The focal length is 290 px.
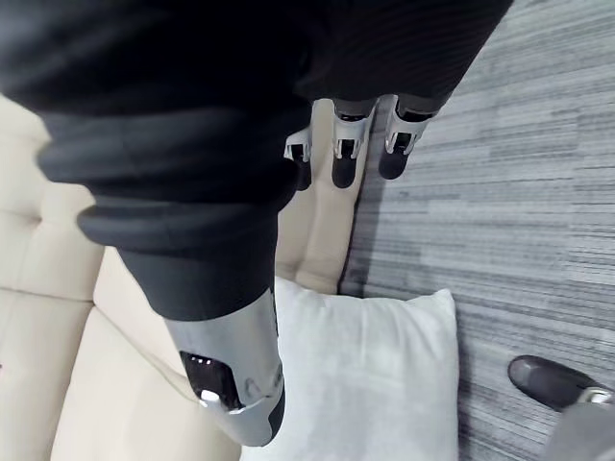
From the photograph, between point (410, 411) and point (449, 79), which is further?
point (410, 411)

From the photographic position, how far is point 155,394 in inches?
18.82

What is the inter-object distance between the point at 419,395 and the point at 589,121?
585 mm

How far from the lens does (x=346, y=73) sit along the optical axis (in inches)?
2.44

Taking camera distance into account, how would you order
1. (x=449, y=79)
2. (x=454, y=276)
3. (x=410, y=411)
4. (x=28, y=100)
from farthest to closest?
(x=454, y=276) > (x=410, y=411) > (x=449, y=79) > (x=28, y=100)

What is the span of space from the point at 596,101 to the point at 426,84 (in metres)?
0.723

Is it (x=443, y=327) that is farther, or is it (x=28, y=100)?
(x=443, y=327)

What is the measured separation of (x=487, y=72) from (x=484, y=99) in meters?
0.069

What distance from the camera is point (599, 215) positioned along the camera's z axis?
1.589ft

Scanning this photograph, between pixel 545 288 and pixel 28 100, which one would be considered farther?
pixel 545 288

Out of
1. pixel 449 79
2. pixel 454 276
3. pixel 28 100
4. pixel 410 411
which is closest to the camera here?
pixel 28 100

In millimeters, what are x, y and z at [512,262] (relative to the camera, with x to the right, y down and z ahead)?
(398, 38, 544)

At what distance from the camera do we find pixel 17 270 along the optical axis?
71.4 centimetres

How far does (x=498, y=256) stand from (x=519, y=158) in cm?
20.5

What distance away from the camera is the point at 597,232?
48.0cm

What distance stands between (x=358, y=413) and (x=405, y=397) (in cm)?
9.2

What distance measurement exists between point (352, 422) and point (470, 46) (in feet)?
1.604

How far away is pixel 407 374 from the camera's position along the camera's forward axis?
1.619 ft

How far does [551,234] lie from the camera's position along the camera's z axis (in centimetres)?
51.9

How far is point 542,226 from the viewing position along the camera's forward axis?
1.743 ft

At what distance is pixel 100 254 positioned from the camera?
2.438 feet

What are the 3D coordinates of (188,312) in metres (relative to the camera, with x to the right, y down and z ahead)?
(-0.024, 0.015, 0.061)

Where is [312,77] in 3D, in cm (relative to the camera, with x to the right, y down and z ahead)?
(0.2, -3.1, 5.4)
